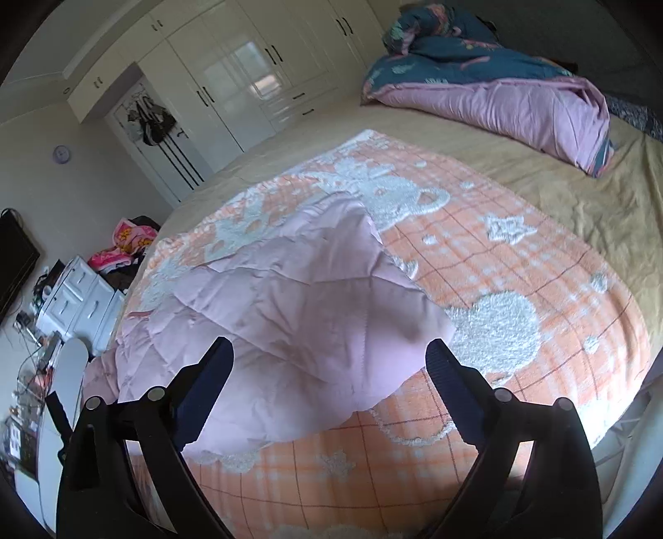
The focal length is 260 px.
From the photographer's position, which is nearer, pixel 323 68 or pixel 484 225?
pixel 484 225

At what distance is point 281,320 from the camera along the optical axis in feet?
0.695

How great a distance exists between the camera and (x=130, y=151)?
2.299m

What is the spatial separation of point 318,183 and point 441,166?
29.2 cm

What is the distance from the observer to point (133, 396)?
20.8cm

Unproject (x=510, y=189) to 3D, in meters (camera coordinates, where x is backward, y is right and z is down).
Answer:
(-0.299, 0.273, -0.126)

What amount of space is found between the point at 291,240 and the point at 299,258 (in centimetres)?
5.1

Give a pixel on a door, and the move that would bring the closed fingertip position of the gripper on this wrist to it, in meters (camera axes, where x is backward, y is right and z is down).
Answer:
(155, 168), offset (-2.461, -2.312, -1.410)

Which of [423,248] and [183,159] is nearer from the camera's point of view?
[423,248]

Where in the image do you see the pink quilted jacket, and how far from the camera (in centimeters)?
[289,299], 22.4 centimeters

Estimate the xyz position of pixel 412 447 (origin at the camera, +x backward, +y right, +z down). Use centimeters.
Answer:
(-16.9, 6.9, 14.6)

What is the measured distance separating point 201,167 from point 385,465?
11.241 feet

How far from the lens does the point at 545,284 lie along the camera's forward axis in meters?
0.188

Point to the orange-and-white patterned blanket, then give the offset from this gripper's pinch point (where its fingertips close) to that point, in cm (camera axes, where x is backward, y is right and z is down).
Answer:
(517, 290), offset (-7.4, 18.6, -1.9)

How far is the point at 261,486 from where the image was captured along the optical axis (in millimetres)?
189

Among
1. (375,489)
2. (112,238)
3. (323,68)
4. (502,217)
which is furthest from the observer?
(323,68)

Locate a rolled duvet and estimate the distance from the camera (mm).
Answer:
(497, 95), 377 mm

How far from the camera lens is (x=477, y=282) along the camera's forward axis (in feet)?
0.768

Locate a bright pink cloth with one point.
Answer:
(124, 245)

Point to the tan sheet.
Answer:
(559, 186)

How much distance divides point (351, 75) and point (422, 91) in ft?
6.653

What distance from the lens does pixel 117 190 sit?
1.992m

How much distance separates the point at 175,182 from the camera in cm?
279.8
